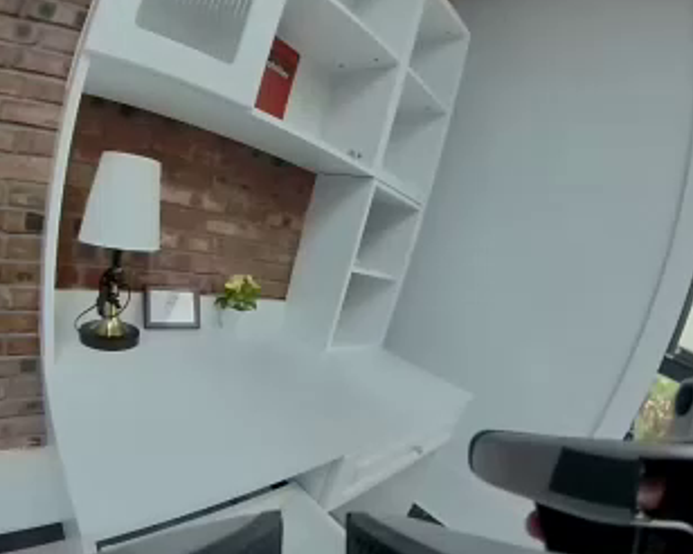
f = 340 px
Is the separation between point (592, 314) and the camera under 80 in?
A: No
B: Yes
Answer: B
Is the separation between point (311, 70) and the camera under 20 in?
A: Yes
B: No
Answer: B
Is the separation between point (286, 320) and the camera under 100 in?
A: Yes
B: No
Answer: A
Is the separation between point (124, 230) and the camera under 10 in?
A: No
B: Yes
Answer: A
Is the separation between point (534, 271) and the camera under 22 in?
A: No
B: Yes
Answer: A
